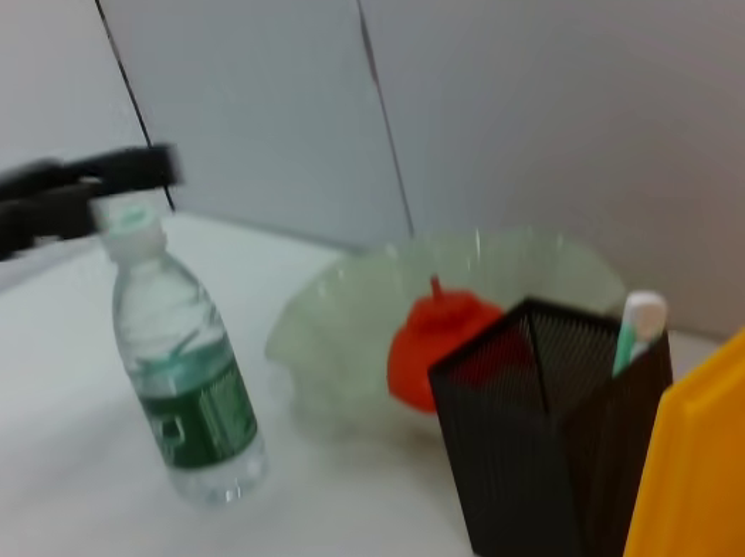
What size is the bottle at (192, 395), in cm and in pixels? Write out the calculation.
Actual size: about 18.2 cm
Endpoints: (123, 211), (232, 500)
Apparent size = sqrt((232 - 123)^2 + (500 - 211)^2) = 309 px
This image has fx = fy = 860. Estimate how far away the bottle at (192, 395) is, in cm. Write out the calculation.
Distance = focal length * actual size / apparent size = 860 * 18.2 / 309 = 50.7 cm
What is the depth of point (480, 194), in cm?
63.0
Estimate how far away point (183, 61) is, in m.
0.86
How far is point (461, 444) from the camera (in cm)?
38.0
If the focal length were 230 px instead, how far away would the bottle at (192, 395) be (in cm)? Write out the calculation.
Distance = focal length * actual size / apparent size = 230 * 18.2 / 309 = 13.5 cm
